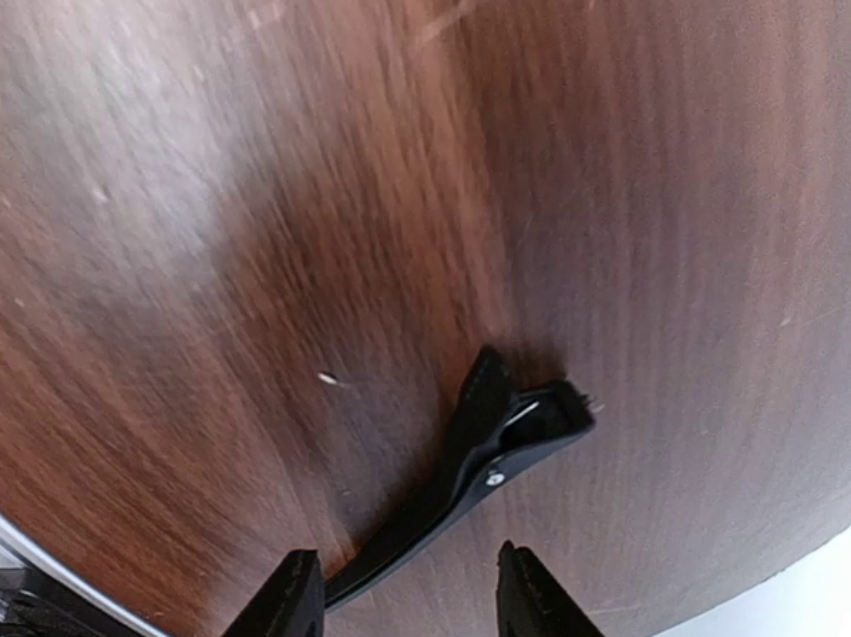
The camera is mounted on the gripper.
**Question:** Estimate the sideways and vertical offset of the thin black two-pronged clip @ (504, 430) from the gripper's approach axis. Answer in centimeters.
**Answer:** Right 1.7cm, up 3.3cm.

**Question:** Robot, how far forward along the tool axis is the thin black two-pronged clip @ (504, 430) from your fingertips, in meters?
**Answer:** ~0.008m.

